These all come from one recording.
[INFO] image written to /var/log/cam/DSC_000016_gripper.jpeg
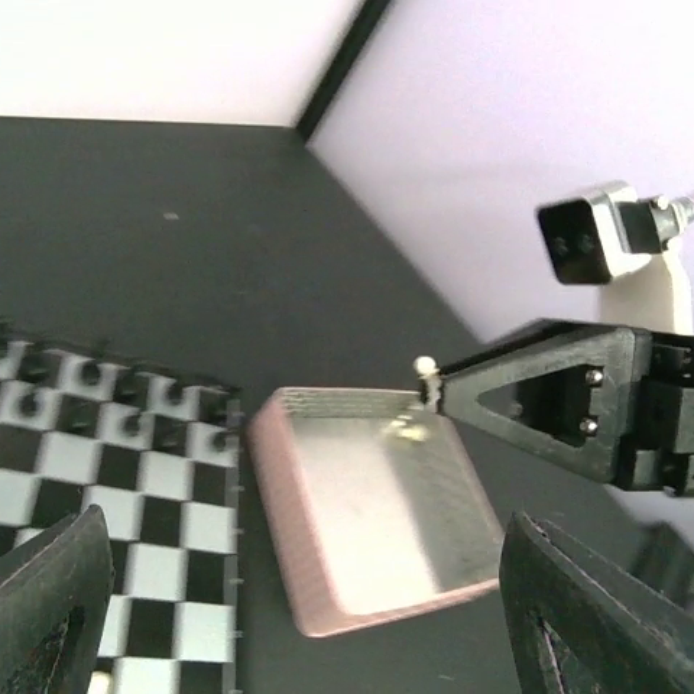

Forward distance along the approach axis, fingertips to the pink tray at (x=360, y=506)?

The approach depth from the fingertips to the pink tray at (x=360, y=506) is about 291 millimetres.

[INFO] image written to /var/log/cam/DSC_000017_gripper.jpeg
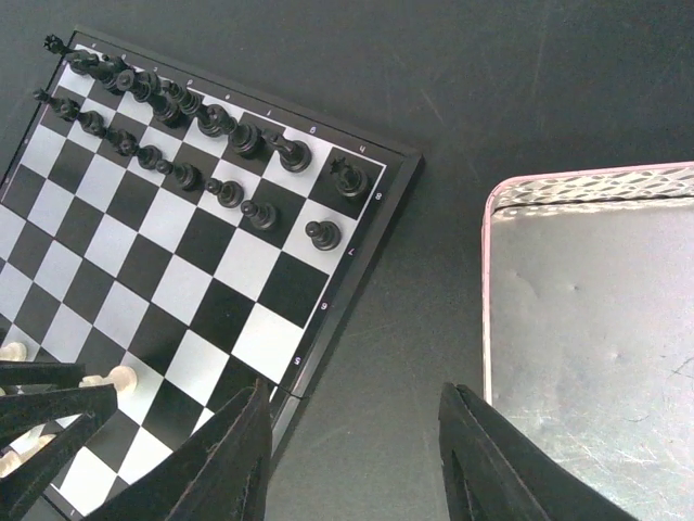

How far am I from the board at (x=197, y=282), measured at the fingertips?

The board at (x=197, y=282) lies roughly 173 millimetres from the fingertips.

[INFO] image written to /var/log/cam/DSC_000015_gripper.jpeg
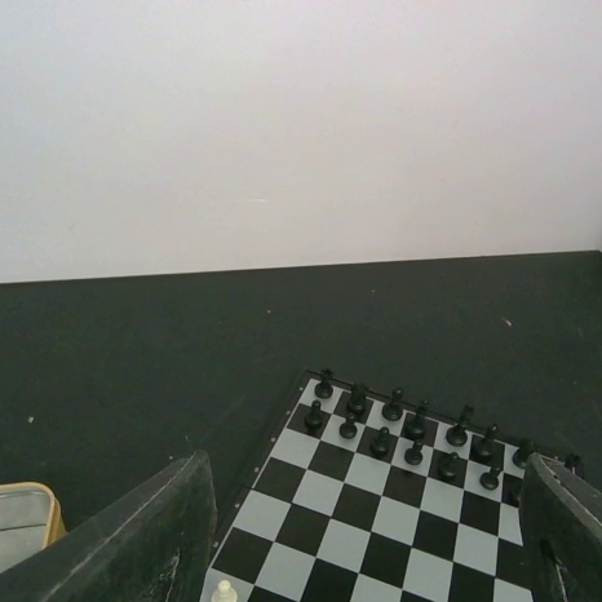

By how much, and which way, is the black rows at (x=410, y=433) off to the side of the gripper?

With respect to the gripper tips, the lateral displacement of the black rows at (x=410, y=433) is 34 millimetres right.

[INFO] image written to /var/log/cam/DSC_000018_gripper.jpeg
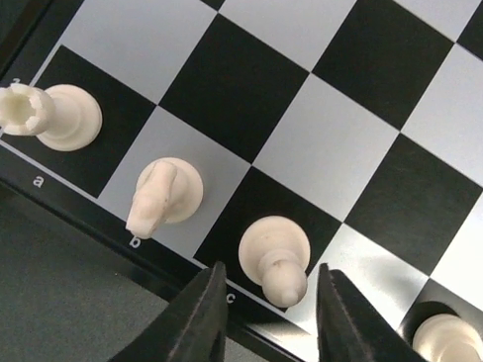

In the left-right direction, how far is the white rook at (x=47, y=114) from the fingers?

Laterally, the white rook at (x=47, y=114) lies away from the gripper tips by 49 millimetres left.

